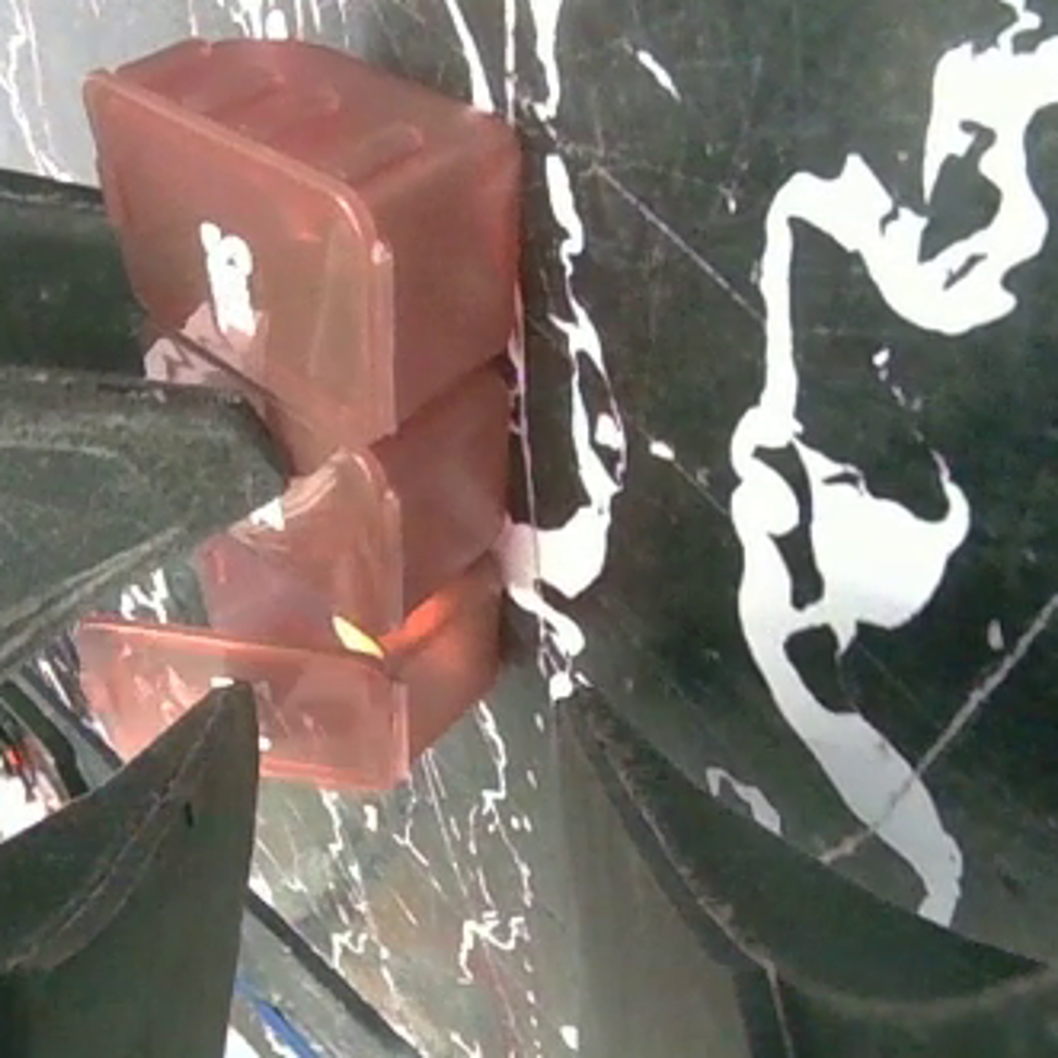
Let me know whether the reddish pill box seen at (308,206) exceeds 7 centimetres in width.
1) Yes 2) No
2)

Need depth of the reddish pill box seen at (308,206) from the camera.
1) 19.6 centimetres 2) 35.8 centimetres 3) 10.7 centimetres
3)

